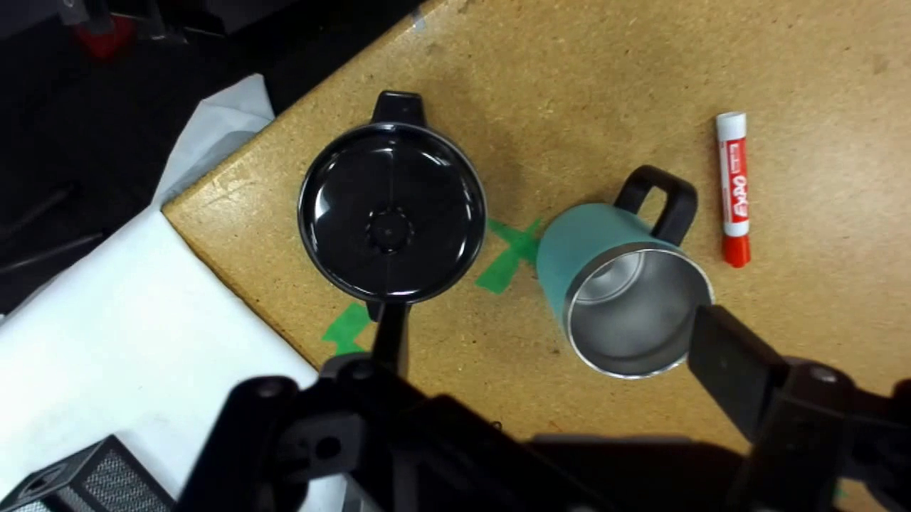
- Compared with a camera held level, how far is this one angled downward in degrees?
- 69 degrees
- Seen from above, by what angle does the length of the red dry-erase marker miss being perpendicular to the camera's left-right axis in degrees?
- 10 degrees
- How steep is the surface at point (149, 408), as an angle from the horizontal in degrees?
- 1 degree
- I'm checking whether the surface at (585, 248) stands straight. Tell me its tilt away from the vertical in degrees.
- 0 degrees
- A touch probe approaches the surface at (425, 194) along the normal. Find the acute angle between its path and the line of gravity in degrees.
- 3 degrees
